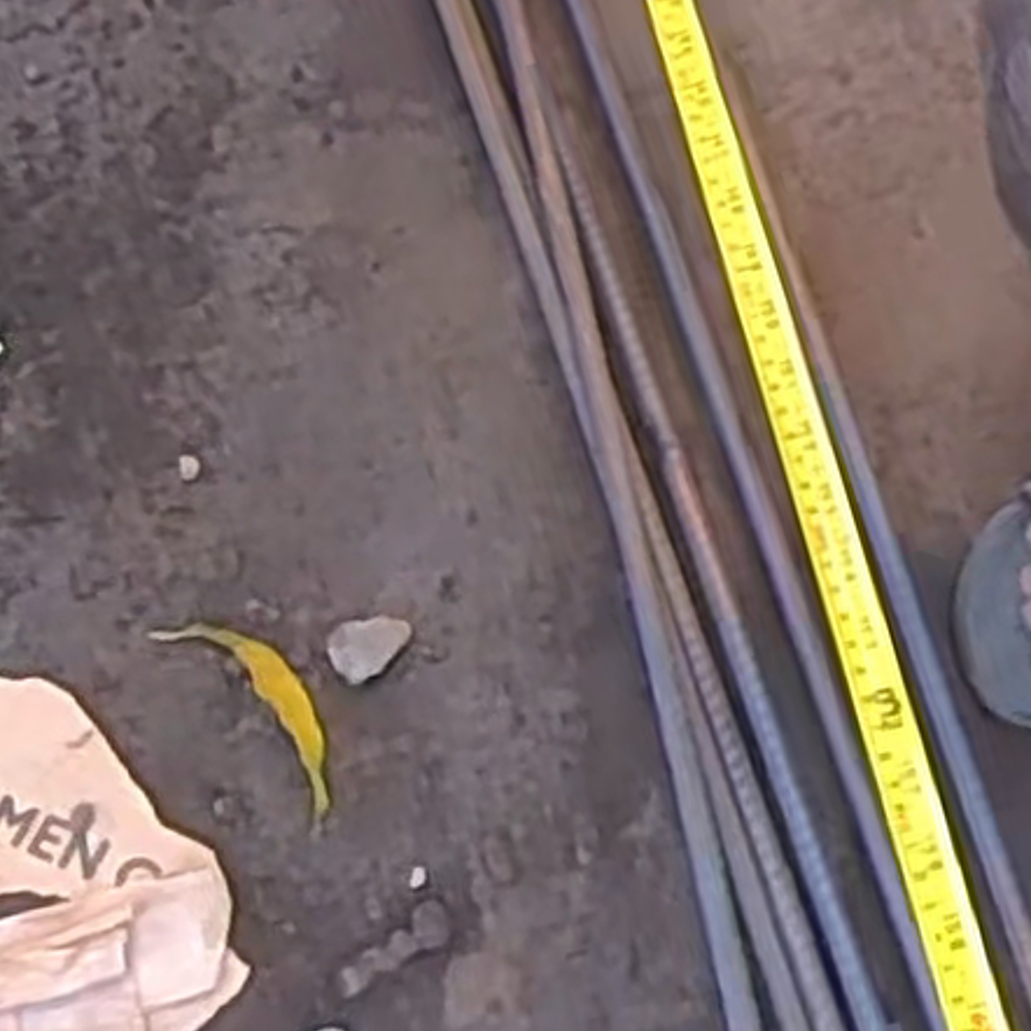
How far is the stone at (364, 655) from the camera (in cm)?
76.9
